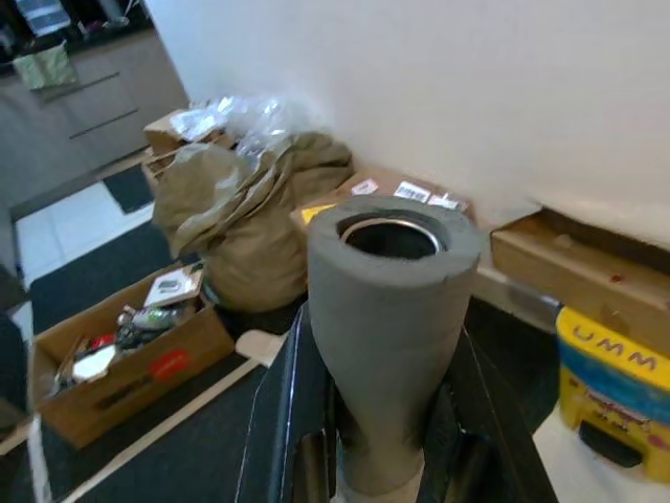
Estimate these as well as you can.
Measure the grey grip for me, longest side. Round it.
2 inches

Check whether the width of the grey grip is under 0.49 inches.
no

